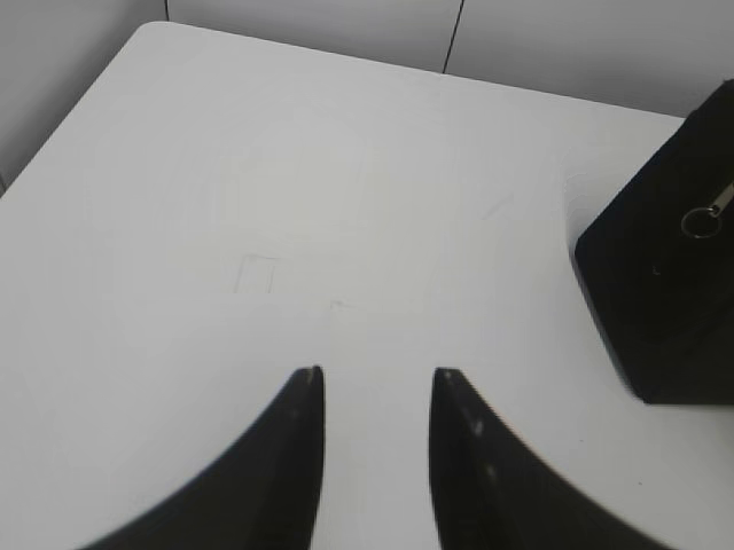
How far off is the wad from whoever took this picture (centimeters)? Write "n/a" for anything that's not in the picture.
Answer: n/a
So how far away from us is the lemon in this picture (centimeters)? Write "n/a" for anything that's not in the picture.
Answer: n/a
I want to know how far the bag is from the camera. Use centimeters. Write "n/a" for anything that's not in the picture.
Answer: 38.3 centimeters
